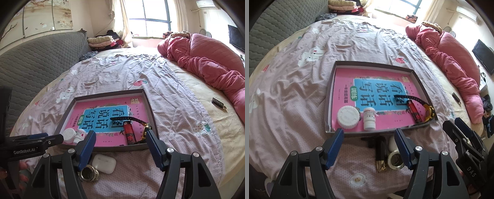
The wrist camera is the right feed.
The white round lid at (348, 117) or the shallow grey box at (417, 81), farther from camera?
The shallow grey box
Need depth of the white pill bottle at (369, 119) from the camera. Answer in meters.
Roughly 0.198 m
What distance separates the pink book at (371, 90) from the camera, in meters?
Roughly 0.273 m
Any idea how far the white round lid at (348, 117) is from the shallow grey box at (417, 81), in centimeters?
Roughly 29.2 cm
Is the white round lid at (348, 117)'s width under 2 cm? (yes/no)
No
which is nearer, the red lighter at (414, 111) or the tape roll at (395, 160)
The tape roll
